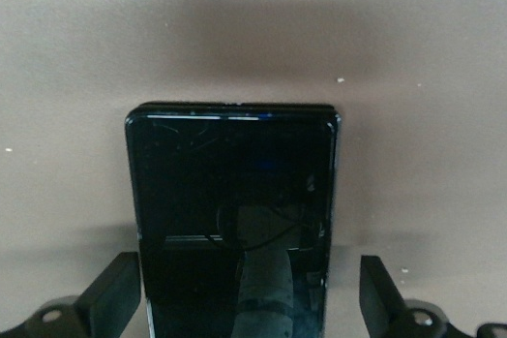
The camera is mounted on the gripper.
To reach the phone located at (232, 213), how far do I go left or right, up or down, forward or back?
(A) 0.6 centimetres to the left, 3.3 centimetres up and 2.8 centimetres back
(B) 0.6 centimetres to the left, 3.3 centimetres down and 2.8 centimetres back
A
